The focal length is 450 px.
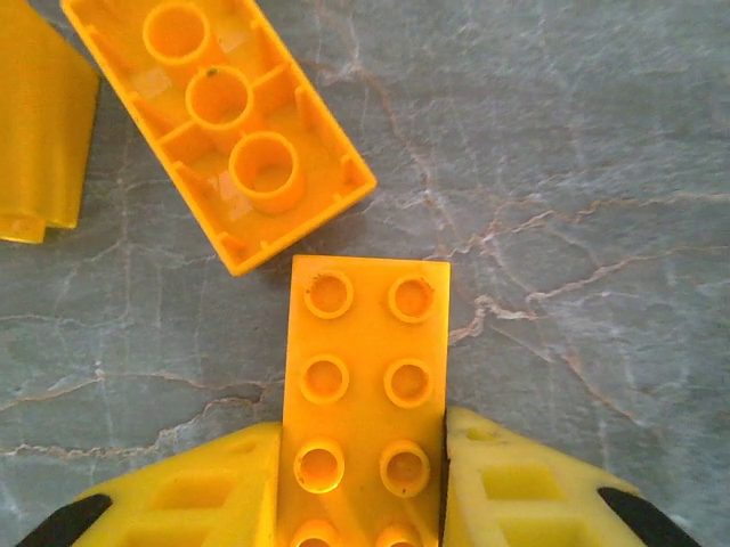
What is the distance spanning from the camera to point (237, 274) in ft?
0.266

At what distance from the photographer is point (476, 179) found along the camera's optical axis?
10.7 cm

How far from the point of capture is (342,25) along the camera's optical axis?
4.34 inches

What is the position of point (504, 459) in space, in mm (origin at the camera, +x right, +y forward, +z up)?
(23, 71, -30)

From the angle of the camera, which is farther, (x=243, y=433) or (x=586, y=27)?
(x=586, y=27)

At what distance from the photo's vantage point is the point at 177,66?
85mm

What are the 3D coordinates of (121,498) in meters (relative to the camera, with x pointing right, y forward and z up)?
(-0.033, 0.062, -0.031)

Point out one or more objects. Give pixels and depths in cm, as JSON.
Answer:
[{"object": "yellow-orange brick", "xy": [365, 342], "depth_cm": 8.7}, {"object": "overturned yellow brick", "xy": [222, 127], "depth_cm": 8.5}]

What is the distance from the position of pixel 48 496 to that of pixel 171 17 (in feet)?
0.346

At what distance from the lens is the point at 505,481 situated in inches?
2.80

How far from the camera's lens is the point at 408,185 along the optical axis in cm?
10.7

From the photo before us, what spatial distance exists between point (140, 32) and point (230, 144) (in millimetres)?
31

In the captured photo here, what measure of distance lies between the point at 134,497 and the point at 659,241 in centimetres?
11.9

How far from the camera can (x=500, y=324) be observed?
0.341ft

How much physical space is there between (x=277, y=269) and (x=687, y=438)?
0.102 meters

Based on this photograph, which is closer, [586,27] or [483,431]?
[483,431]

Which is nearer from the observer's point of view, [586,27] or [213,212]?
[213,212]

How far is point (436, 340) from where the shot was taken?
88mm
